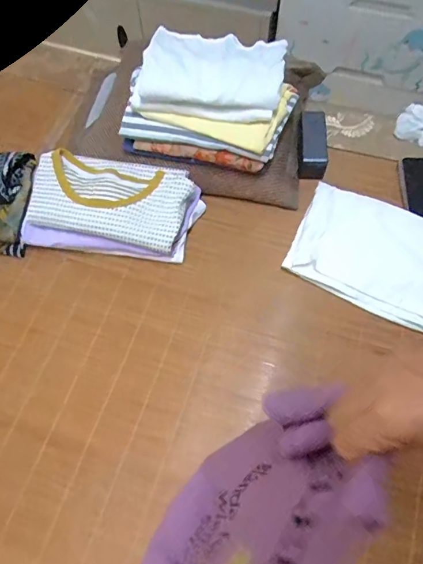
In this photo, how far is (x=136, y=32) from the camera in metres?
1.367

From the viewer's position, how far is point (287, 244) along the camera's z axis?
756 mm

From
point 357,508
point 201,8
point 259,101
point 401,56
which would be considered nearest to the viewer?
point 357,508

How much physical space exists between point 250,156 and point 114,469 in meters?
0.546

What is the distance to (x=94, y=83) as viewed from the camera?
3.202 feet

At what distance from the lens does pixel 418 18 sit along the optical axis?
116.7 centimetres

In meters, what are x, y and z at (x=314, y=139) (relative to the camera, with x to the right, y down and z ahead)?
(0.197, -0.272, 0.813)

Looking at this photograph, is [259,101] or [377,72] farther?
[377,72]

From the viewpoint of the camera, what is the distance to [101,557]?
586mm

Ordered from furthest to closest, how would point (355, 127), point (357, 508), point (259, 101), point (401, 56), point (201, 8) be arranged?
1. point (201, 8)
2. point (401, 56)
3. point (355, 127)
4. point (259, 101)
5. point (357, 508)

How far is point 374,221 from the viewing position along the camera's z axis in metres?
0.737

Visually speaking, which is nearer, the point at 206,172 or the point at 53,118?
the point at 206,172

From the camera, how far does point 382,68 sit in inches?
46.56

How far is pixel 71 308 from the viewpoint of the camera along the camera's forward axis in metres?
0.742

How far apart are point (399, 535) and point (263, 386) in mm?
272

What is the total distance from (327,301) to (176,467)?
0.359 meters

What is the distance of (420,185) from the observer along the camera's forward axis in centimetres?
79.6

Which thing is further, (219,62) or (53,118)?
(53,118)

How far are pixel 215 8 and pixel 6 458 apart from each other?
132.2cm

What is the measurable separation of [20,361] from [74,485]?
216 mm

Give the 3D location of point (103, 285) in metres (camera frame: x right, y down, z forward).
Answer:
(-0.191, 0.007, 0.751)

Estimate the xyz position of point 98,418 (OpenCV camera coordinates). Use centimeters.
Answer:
(-17.7, 21.5, 66.6)

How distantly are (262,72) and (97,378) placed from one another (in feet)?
1.847
